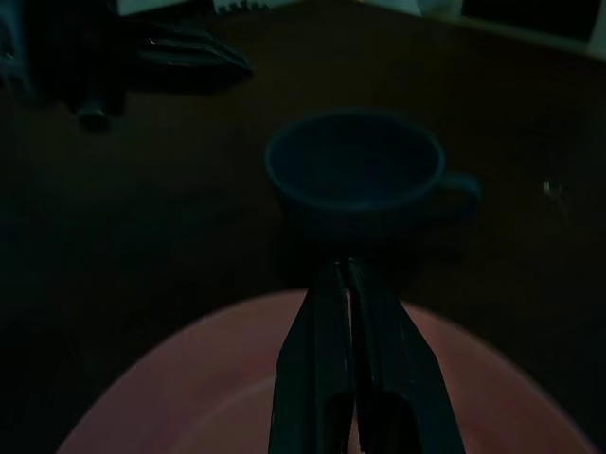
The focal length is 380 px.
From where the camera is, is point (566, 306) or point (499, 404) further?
point (566, 306)

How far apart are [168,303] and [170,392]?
7.4cm

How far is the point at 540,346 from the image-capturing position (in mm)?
191

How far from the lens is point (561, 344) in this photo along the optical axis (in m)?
0.191

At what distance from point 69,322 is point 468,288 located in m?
0.232

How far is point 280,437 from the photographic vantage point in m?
0.061

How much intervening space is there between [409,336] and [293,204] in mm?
133

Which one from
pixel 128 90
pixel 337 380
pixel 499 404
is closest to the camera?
pixel 337 380

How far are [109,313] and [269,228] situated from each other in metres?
0.111

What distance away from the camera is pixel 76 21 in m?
0.170

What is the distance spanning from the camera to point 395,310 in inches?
3.19

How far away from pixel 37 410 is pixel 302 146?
194mm

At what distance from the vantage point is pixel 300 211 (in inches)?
7.91

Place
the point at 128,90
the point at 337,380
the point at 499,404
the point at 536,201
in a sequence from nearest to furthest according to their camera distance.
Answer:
the point at 337,380, the point at 499,404, the point at 128,90, the point at 536,201

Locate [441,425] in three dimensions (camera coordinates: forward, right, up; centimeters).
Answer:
(6.1, 2.2, -3.2)

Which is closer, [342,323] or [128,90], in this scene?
[342,323]

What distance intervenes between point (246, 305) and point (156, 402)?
0.176 ft

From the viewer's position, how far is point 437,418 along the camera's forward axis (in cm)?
6.1

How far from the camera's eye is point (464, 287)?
22.0 centimetres

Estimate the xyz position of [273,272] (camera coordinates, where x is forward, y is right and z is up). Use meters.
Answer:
(0.236, -0.019, -0.031)

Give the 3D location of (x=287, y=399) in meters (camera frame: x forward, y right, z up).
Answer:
(0.065, -0.003, -0.030)

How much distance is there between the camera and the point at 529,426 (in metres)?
0.138
